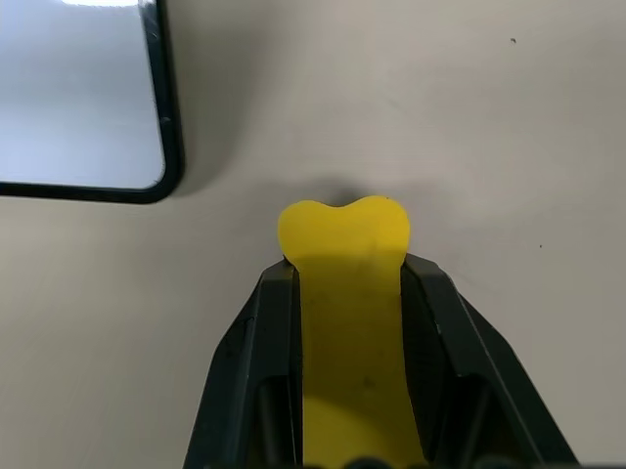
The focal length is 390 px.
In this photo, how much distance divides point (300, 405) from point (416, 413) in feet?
0.082

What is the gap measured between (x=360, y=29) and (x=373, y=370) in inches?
3.44

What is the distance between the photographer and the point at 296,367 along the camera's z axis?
0.217ft

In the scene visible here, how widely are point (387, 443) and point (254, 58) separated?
0.327 ft

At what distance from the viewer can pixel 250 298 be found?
7.8 cm

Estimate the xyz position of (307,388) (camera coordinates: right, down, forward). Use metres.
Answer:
(0.000, 0.036, 0.088)

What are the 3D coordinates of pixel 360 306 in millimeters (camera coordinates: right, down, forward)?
(12, 16, 87)

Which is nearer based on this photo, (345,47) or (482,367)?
(482,367)

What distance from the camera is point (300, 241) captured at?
3.50 inches

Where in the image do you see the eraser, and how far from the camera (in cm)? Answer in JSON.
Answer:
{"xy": [347, 323], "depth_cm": 8.7}

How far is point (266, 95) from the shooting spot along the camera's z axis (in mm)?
106

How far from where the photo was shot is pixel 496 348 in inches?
2.59

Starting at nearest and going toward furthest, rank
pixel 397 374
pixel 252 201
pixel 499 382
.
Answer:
pixel 499 382
pixel 397 374
pixel 252 201

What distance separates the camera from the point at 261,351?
0.064 meters

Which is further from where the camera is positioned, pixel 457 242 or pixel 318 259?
pixel 457 242

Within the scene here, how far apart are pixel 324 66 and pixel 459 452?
95 millimetres

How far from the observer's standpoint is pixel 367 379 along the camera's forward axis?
0.287ft

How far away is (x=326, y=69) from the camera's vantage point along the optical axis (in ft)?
0.345
